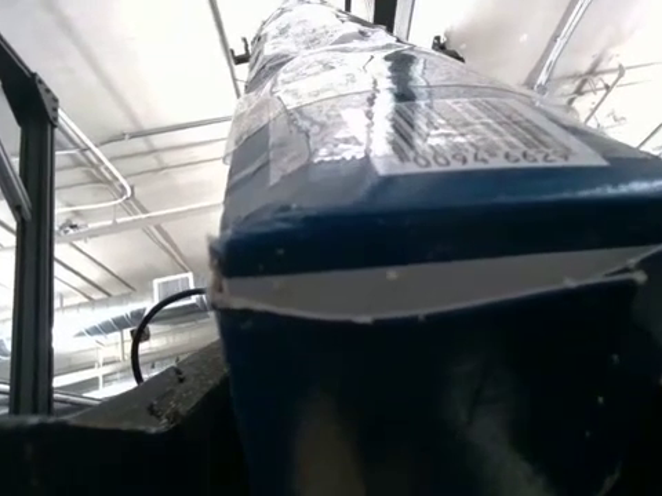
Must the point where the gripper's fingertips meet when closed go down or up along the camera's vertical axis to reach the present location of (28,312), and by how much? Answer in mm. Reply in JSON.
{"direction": "down", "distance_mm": 63}

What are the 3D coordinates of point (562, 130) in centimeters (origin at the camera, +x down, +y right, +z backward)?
(-1.8, 3.6, -6.6)

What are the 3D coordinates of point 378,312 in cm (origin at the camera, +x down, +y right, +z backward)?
(0.8, 0.6, -5.4)

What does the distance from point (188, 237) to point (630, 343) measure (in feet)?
13.174

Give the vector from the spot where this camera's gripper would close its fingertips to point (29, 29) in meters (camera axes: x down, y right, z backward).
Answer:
(-0.959, -1.308, -1.901)

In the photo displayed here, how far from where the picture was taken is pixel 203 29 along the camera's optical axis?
214.2 cm

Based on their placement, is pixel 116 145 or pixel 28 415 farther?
pixel 116 145

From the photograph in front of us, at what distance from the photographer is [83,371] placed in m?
4.298

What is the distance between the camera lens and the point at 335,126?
0.243 feet

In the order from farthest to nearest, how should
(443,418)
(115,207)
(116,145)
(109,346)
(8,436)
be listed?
1. (109,346)
2. (115,207)
3. (116,145)
4. (443,418)
5. (8,436)

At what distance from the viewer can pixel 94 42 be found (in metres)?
2.120

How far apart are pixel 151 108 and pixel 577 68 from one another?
102.08 inches

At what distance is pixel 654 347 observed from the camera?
5.7 cm

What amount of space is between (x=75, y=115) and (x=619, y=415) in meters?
2.926

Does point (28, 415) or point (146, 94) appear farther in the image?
point (146, 94)

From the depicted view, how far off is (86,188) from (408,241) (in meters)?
3.493

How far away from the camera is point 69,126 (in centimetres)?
252.6

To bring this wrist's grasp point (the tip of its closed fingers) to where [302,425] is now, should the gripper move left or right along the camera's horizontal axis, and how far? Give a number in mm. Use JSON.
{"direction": "left", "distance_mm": 23}

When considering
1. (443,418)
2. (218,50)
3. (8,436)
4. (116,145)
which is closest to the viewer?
(8,436)

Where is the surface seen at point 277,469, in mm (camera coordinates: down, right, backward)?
(32, -8, -65)

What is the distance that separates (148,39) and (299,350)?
2.464 metres

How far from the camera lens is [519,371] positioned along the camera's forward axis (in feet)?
0.188

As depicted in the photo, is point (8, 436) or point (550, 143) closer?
point (8, 436)

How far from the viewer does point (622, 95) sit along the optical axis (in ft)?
9.917

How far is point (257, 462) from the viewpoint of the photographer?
0.065 meters

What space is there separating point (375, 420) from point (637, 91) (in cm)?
384.7

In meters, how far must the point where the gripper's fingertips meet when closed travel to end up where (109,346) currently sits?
4.838
